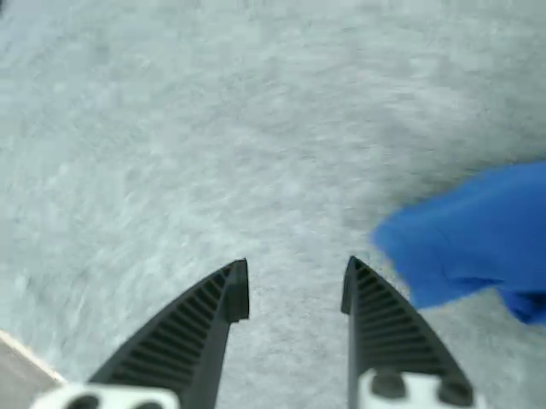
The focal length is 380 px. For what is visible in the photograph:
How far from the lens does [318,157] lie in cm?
24.2

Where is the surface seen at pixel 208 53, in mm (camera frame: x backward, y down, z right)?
(-260, -103, -42)

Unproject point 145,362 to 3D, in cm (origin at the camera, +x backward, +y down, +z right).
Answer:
(-8.5, 3.4, -2.8)

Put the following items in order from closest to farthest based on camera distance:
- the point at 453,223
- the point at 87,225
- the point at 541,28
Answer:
the point at 453,223, the point at 541,28, the point at 87,225

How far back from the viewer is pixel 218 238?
25.6 cm

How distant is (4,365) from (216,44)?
4.203 feet

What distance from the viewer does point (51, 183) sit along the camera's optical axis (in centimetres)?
28.8

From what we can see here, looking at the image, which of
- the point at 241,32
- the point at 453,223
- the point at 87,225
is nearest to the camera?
the point at 453,223

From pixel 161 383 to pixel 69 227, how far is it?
240 mm

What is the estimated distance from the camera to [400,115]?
23.1cm

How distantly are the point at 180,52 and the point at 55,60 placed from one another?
0.102 m

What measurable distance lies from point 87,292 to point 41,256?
0.156 feet

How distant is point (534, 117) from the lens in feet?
0.699

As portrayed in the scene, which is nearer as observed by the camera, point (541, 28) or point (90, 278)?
point (541, 28)

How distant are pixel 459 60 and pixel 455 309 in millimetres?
143

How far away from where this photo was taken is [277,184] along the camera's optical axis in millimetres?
248

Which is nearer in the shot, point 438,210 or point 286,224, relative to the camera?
point 438,210

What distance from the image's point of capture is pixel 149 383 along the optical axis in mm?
79

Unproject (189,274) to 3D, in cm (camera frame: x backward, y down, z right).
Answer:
(-26.1, 4.7, -5.5)

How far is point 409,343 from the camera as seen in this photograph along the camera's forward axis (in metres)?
0.088

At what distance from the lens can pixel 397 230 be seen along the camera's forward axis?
20.8 cm

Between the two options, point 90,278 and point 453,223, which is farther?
point 90,278

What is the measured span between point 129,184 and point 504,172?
0.756ft
